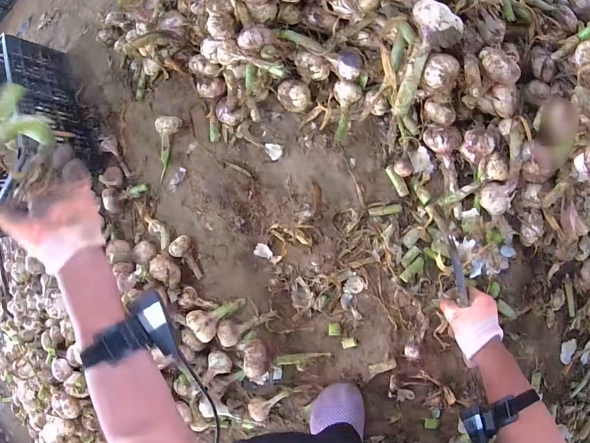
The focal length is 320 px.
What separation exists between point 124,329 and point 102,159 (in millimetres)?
477

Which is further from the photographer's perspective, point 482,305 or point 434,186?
point 434,186

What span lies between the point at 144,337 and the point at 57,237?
14.1 centimetres

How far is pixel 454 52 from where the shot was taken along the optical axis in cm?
33.6

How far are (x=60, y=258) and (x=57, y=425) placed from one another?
1.761 ft

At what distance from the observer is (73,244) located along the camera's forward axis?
0.900 feet

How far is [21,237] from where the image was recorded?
9.55 inches

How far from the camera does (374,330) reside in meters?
0.484

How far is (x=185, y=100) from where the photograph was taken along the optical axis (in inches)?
22.46

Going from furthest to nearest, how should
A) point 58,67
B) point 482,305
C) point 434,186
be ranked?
point 58,67, point 434,186, point 482,305

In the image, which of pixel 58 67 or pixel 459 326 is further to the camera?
pixel 58 67

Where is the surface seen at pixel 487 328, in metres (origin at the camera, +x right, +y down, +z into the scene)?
(0.268, 0.139, 0.370)

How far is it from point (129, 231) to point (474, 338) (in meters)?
0.655

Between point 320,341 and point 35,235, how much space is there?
0.442m

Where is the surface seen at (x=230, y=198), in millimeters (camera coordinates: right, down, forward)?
(-110, -40, 546)

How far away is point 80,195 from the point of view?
0.298 m

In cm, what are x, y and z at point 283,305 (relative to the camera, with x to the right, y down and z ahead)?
(-1.8, 13.9, 52.7)

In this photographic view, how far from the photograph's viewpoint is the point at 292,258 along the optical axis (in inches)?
20.50

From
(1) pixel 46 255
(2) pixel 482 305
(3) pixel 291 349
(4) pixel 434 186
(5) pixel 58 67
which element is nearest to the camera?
(1) pixel 46 255

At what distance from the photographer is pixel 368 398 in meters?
0.478

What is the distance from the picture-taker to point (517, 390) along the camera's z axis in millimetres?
285

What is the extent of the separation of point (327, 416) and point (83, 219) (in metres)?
0.456
